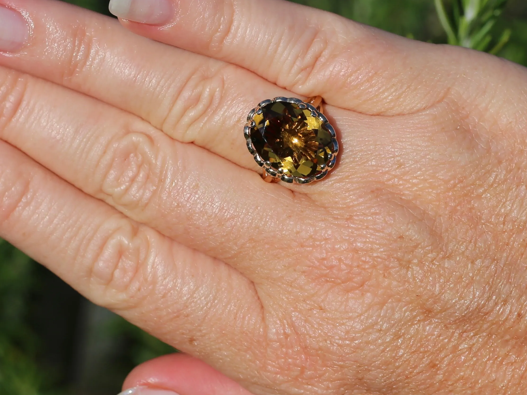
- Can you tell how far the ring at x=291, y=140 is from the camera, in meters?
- Around 0.165 meters.
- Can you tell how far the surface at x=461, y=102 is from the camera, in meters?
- Around 0.168 meters.
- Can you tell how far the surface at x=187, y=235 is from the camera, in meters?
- Around 0.174 meters.
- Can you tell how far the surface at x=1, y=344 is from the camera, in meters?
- Around 0.215 meters.
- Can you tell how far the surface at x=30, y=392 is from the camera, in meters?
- Around 0.214 meters.
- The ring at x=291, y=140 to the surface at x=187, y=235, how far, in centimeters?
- My estimate is 2.8 centimeters.
